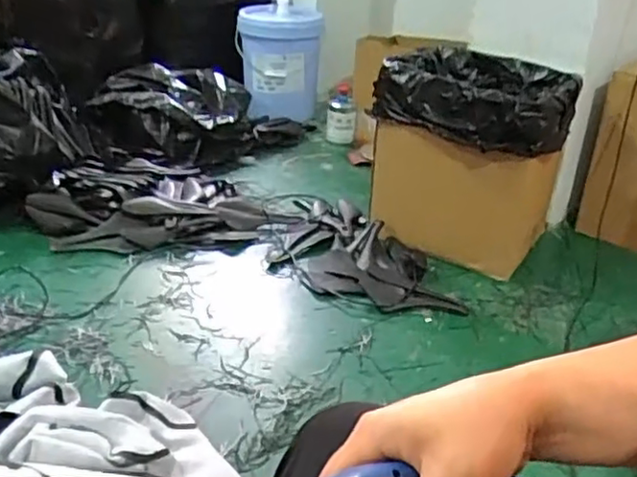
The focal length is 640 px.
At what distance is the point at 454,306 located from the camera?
53.30 inches

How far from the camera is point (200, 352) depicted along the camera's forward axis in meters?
1.18

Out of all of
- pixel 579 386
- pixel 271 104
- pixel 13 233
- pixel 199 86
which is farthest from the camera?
pixel 271 104

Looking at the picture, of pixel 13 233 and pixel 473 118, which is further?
pixel 13 233

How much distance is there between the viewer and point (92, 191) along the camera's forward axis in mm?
1500

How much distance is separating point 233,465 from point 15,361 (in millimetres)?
392

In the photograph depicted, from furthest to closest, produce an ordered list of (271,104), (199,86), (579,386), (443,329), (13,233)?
(271,104) → (199,86) → (13,233) → (443,329) → (579,386)

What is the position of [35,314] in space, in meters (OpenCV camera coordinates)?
(-0.550, 0.148, 1.248)

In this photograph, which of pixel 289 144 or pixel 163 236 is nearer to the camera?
pixel 163 236

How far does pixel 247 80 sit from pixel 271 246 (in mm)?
863

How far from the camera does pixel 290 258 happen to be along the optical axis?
1498 millimetres

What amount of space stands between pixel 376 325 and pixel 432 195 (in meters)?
0.41

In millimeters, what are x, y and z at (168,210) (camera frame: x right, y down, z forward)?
(-352, -66, 1501)

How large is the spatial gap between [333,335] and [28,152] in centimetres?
82.1

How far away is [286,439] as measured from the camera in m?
1.02

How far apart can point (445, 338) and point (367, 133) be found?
1072mm

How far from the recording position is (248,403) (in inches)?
42.28

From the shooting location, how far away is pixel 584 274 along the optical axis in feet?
4.86

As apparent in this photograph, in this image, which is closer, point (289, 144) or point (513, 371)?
point (513, 371)

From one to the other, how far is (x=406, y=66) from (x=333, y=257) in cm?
45.5

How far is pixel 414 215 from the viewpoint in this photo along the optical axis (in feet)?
5.12

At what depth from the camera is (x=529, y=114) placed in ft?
4.17

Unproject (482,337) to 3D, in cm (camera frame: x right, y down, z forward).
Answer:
(32.0, 19.4, 125.2)
